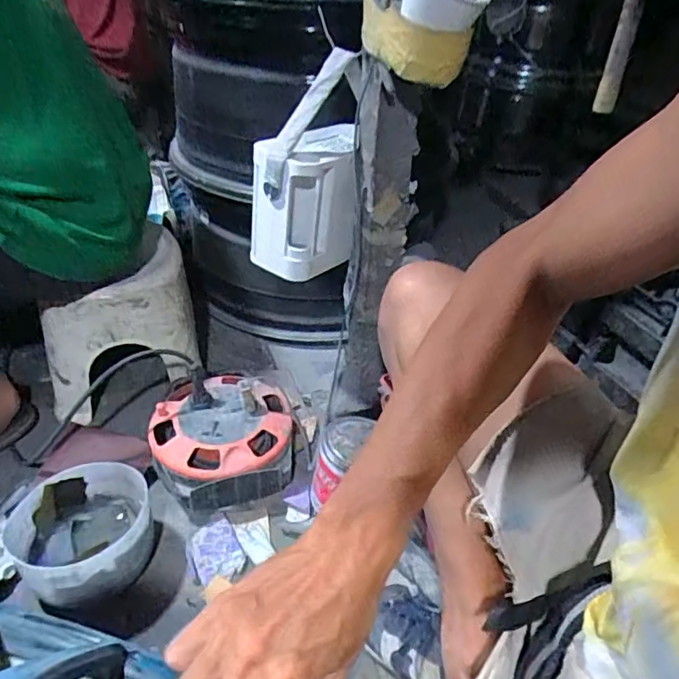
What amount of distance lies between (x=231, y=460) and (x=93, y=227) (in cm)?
34.8

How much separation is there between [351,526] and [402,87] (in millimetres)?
470

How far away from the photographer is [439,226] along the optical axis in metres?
1.497

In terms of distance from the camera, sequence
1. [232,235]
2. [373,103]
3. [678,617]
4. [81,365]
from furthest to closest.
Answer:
[232,235] → [81,365] → [373,103] → [678,617]

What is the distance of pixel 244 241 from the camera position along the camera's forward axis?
1004mm

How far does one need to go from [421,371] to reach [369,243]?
0.367 metres

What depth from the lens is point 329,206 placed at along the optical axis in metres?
0.682

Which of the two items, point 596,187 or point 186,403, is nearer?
point 596,187

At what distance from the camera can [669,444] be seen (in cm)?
33.6

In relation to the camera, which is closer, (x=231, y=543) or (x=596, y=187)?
(x=596, y=187)

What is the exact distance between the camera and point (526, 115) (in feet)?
5.068

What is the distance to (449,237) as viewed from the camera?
1533mm

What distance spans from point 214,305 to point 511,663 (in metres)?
0.821

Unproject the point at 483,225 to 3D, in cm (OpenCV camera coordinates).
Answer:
(40.8, -32.4, 160.1)

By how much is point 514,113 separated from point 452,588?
1.350 meters

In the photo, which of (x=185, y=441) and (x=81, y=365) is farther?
(x=81, y=365)

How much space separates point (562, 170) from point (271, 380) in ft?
3.865

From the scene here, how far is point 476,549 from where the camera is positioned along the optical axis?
1.805ft

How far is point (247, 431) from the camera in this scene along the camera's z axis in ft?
2.598

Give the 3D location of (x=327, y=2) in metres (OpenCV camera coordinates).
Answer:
(-0.016, -0.444, 0.743)

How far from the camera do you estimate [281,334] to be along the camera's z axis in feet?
3.560

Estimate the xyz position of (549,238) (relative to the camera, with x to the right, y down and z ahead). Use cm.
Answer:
(13.6, -6.6, 36.6)

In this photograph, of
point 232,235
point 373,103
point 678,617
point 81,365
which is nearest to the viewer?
point 678,617
